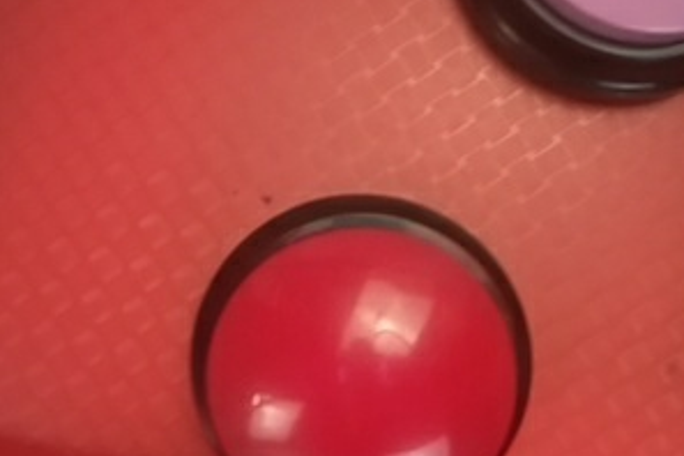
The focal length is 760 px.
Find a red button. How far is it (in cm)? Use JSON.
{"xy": [360, 365], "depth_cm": 16.6}
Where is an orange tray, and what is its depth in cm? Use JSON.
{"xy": [63, 26], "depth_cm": 19.4}
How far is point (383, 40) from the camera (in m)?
0.196
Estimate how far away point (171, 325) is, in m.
0.201
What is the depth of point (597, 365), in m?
0.204
